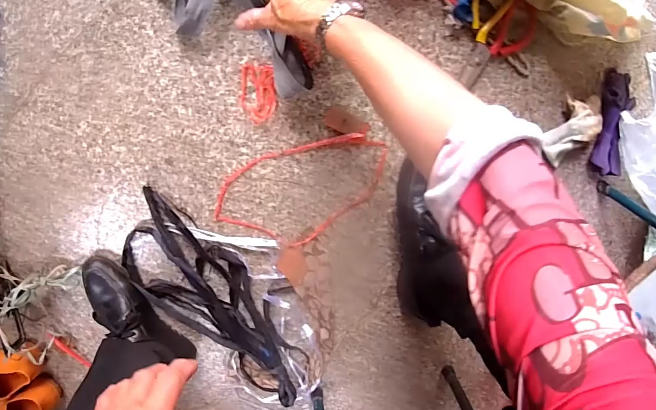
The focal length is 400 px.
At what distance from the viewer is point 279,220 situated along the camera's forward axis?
1.790 ft

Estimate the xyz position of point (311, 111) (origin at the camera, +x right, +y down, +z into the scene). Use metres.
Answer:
(-0.020, -0.119, 0.499)

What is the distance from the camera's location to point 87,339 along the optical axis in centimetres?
57.2

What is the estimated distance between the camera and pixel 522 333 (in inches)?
6.58

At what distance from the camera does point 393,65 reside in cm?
26.6

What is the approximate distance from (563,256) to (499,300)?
0.133ft

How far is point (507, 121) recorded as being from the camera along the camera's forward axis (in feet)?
0.708

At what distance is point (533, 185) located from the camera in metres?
0.193

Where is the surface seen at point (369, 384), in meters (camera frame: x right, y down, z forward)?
(0.086, 0.326, 0.677)

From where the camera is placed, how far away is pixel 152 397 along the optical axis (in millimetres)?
224

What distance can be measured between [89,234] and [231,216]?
219 mm

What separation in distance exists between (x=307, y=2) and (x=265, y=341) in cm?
47.9

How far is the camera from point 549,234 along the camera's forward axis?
6.96 inches

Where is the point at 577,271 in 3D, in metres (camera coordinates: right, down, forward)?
(0.121, 0.030, 0.161)

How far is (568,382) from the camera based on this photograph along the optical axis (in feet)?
0.456
